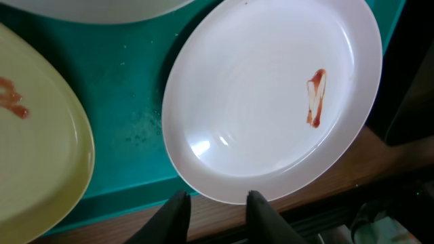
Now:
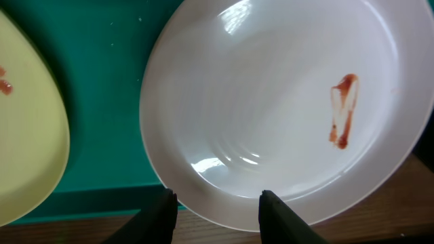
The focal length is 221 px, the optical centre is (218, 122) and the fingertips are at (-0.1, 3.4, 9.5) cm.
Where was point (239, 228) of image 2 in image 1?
[238, 201]
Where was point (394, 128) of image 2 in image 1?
[352, 107]
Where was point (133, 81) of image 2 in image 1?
[146, 93]
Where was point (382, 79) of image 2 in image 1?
[343, 71]
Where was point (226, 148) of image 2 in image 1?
[225, 135]
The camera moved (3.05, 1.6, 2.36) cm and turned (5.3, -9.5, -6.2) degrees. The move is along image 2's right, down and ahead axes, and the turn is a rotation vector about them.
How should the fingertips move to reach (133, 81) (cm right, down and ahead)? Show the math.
Same point in image 1: (146, 93)
Lens distortion: small
Without the rotation = (146, 93) rotated by (-5.3, 9.5, 6.2) degrees = (187, 109)
Shift in x = 187 − 133 = 54 px
Pixels from centre = 187 − 218 = -31 px
Depth = (focal length × move right − pixels from centre × move ahead) ÷ shift = (221 × 3.05 − (-31) × 2.36) ÷ 54 = (674.05 − (-73.16)) ÷ 54 = 747.21 ÷ 54 = 13.8 cm
Right of the camera = (x − centre x) × depth ÷ focal length = (133 − 218) × 13.8 ÷ 221 = -5.3 cm
Down from the camera = (y − centre y) × depth ÷ focal length = (81 − 122) × 13.8 ÷ 221 = -2.6 cm
Offset = (right, down, depth) − fingertips = (-5.3, -2.6, 13.8) − (-0.1, 3.4, 9.5) = (-5.2, -6.0, 4.3) cm
Between the fingers? no
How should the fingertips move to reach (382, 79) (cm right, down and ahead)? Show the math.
Same point in image 1: (343, 71)
Lens distortion: small
Without the rotation = (343, 71) rotated by (-5.3, 9.5, 6.2) degrees = (399, 105)
Shift in y = 105 − 79 = 26 px
Pixels from centre = 105 − 122 = -17 px
Depth = (focal length × move down − pixels from centre × move ahead) ÷ shift = (221 × 1.6 − (-17) × 2.36) ÷ 26 = (353.6 − (-40.12)) ÷ 26 = 393.72 ÷ 26 = 15.1 cm
Right of the camera = (x − centre x) × depth ÷ focal length = (382 − 218) × 15.1 ÷ 221 = 11.2 cm
Down from the camera = (y − centre y) × depth ÷ focal length = (79 − 122) × 15.1 ÷ 221 = -2.9 cm
Offset = (right, down, depth) − fingertips = (11.2, -2.9, 15.1) − (-0.1, 3.4, 9.5) = (11.3, -6.3, 5.6) cm
Between the fingers? no
